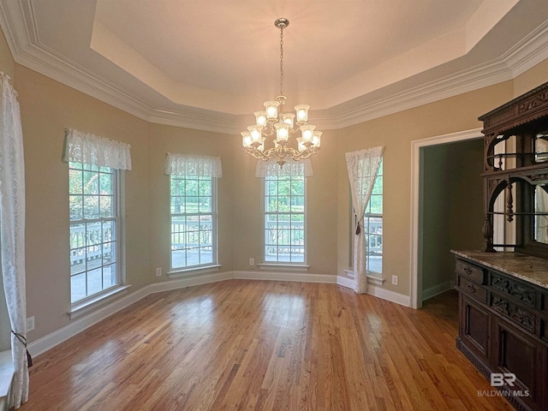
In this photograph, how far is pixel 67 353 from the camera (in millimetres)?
2746

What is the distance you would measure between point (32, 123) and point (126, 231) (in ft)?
5.72

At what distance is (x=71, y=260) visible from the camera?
3.17 m

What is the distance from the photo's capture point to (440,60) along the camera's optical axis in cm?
300

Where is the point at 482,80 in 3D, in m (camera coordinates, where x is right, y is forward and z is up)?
(2.29, 3.13, 1.37)

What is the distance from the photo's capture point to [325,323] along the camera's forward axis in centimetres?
338

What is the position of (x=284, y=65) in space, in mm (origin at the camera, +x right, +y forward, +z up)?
(137, 3646, 1791)

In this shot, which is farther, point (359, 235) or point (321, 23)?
point (359, 235)

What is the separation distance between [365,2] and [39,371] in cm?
424

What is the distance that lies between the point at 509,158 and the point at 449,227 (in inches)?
76.8

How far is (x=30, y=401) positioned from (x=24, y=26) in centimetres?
284

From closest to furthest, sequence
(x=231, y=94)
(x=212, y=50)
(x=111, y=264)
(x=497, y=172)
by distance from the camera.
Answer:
1. (x=497, y=172)
2. (x=212, y=50)
3. (x=111, y=264)
4. (x=231, y=94)

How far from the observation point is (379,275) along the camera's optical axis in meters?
4.32

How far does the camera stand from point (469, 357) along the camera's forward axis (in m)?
2.57

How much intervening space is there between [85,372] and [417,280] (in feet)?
12.5

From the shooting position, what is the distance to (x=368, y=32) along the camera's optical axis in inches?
114

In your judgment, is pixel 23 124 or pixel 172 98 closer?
pixel 23 124

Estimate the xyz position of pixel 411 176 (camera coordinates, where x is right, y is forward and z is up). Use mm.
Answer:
(1855, 3848, 387)

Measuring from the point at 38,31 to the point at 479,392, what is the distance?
4496mm

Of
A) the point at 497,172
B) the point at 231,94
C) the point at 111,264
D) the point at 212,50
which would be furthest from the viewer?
the point at 231,94

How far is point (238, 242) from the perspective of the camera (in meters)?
5.26

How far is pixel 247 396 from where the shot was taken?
2139mm

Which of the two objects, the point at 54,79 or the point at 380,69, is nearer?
the point at 54,79
